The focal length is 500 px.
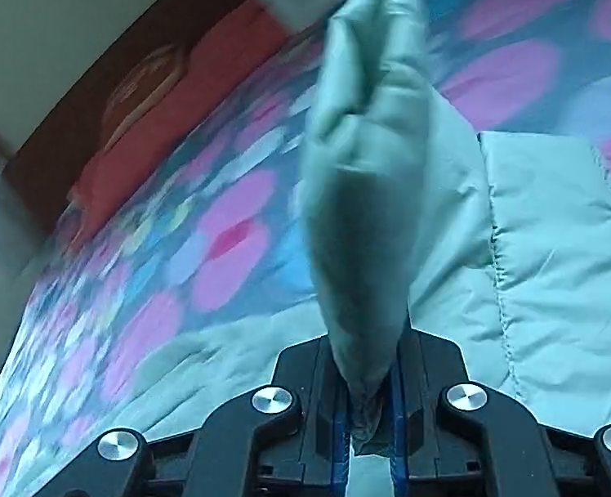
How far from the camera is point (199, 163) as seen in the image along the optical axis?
0.96m

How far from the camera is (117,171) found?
4.660 ft

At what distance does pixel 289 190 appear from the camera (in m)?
0.55

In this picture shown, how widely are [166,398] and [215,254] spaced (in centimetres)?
20.8

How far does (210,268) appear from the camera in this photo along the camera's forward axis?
22.12 inches

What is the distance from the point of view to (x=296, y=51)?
1087 millimetres

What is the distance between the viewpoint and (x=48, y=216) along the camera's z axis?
1.83 metres

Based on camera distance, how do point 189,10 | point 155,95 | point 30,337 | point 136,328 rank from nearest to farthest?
point 136,328 → point 30,337 → point 155,95 → point 189,10

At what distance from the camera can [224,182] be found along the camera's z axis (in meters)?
0.74

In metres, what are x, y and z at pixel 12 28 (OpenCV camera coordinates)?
(-1.189, -0.798, 1.590)

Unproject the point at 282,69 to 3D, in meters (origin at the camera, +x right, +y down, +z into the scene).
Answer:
(-0.056, -0.386, 1.047)

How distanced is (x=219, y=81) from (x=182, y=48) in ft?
1.34

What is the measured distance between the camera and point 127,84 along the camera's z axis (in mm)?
1427

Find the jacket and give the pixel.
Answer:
(372, 159)

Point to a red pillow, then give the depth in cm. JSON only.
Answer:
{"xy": [168, 118], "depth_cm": 136.3}

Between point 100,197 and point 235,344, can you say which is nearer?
point 235,344

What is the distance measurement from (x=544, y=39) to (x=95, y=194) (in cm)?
139.6

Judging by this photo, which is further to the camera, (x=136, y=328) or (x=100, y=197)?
(x=100, y=197)

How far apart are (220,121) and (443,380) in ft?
3.61
